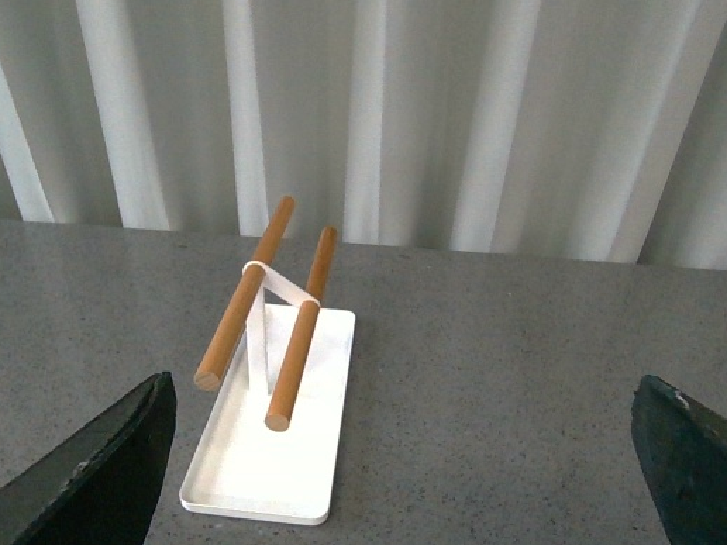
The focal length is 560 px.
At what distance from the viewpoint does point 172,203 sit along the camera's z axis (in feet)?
2.352

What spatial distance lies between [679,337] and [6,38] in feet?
2.632

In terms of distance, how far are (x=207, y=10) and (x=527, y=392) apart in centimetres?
51.2

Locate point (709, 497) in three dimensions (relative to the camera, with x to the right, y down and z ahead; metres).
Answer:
(0.050, 0.033, 0.082)

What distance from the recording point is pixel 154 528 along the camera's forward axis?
372 mm

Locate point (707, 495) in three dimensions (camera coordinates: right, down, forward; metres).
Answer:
(0.050, 0.032, 0.082)

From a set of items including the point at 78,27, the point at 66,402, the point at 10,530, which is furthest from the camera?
the point at 78,27

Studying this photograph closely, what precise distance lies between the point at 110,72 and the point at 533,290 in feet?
1.776

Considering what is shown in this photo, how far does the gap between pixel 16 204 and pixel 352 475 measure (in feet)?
2.092

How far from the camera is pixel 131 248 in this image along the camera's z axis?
690 mm

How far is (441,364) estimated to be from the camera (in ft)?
1.767

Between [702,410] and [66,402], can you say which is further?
[66,402]

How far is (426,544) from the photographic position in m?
0.376

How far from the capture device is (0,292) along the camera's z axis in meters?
0.594

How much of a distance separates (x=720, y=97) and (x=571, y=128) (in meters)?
0.164

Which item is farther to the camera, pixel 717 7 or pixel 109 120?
pixel 109 120

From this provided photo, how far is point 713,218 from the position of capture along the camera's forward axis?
69.9 cm

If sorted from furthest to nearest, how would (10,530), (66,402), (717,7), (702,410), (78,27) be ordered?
(78,27) → (717,7) → (66,402) → (702,410) → (10,530)

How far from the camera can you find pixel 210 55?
0.631m

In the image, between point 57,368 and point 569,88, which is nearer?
point 57,368

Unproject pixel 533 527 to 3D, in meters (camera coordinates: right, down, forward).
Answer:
(0.119, 0.179, 0.393)

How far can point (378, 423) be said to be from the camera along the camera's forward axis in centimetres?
46.8

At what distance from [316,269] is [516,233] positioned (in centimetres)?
35.6
